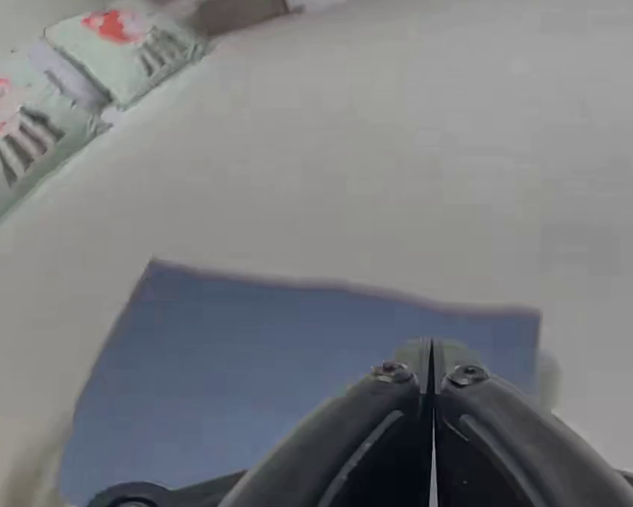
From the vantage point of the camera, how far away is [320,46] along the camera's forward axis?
2.510 feet

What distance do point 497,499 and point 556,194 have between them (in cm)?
23.1

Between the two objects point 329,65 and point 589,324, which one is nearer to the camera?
point 589,324

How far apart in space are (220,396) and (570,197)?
24.7cm

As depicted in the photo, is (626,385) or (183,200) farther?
(183,200)

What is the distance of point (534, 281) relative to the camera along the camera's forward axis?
208mm

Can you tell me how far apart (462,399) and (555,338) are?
12.9 cm

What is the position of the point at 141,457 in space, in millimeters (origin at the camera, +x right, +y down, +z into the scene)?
(-110, 123, 233)

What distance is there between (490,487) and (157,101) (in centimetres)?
104.2

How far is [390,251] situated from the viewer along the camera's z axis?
0.895 ft

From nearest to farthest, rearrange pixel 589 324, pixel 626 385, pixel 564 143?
pixel 626 385 < pixel 589 324 < pixel 564 143

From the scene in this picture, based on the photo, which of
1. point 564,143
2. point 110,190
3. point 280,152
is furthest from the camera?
point 110,190

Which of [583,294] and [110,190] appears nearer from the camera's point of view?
[583,294]

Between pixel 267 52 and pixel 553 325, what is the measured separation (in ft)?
2.97

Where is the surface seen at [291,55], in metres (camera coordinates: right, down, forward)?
(-0.064, -0.385, 0.794)

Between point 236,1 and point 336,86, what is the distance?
199.9 cm

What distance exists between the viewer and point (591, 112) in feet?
0.94

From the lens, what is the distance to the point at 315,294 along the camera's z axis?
0.27 meters

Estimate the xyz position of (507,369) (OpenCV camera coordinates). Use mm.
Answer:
(85, 57, 183)

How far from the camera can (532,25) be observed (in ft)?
1.56

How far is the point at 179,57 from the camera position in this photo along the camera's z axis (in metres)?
1.14

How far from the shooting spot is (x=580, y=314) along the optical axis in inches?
7.15

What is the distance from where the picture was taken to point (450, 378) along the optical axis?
9.0cm
